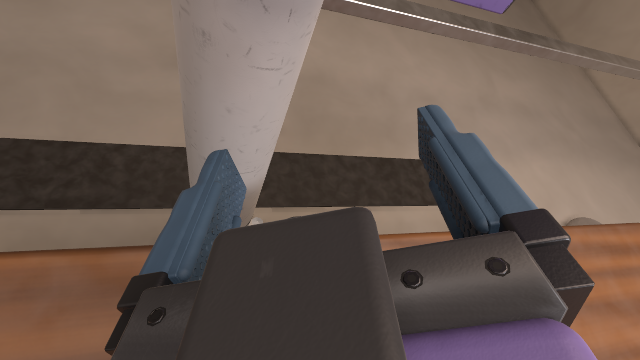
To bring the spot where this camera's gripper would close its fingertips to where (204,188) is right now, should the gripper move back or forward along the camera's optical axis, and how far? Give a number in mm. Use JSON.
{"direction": "back", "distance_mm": 27}

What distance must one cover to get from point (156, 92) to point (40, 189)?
524 millimetres

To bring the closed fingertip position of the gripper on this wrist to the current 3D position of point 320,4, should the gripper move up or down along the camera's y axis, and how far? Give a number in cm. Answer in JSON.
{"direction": "up", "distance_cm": 11.9}

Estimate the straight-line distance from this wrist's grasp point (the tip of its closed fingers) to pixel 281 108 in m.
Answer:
0.17

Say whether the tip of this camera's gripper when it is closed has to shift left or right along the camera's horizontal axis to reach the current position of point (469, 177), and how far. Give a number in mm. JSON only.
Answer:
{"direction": "right", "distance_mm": 47}

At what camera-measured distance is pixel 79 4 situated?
1324mm

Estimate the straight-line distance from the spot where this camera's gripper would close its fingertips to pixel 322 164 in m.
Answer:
1.15

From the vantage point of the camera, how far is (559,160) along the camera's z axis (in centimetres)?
190.1

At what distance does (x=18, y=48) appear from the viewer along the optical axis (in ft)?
3.74

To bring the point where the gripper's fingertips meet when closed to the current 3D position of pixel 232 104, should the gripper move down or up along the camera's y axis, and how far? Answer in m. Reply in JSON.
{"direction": "up", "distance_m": 0.053}

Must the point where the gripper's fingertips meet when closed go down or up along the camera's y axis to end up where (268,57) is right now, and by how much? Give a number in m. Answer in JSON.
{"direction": "up", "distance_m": 0.080}

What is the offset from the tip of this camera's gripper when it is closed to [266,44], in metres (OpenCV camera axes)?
(-0.042, -0.085, 0.066)

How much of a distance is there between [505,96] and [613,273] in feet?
6.34

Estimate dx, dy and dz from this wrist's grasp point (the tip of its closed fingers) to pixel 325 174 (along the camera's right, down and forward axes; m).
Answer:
(0.021, -0.009, 1.131)

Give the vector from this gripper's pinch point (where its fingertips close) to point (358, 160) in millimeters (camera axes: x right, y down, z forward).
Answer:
(173, -74, 1224)

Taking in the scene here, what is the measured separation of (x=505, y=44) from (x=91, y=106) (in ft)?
4.74

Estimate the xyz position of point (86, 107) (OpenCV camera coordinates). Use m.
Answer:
(-0.852, -0.265, 1.111)

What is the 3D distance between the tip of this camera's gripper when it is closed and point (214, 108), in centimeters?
16.6

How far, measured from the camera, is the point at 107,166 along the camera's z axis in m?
1.03

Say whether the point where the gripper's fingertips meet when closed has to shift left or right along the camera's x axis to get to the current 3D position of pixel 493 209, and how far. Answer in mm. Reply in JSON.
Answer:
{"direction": "right", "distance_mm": 48}
